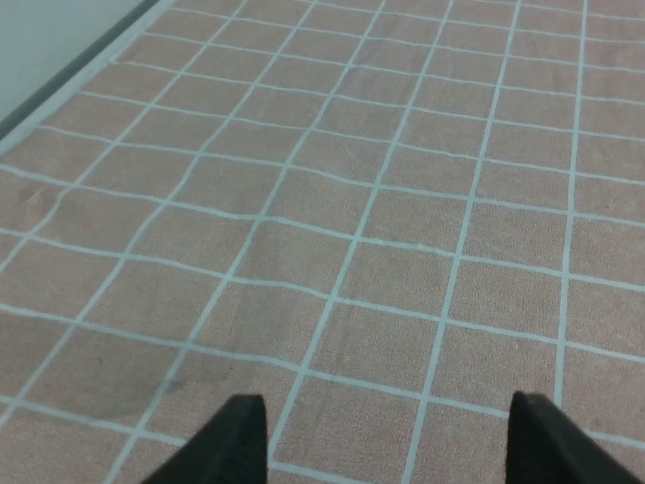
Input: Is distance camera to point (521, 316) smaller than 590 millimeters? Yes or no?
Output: Yes
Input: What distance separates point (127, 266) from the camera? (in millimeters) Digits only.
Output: 304
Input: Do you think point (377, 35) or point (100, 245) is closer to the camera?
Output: point (100, 245)
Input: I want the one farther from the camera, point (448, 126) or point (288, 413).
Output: point (448, 126)
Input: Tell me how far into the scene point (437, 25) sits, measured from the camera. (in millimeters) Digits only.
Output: 468
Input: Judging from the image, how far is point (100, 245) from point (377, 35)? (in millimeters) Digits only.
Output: 243
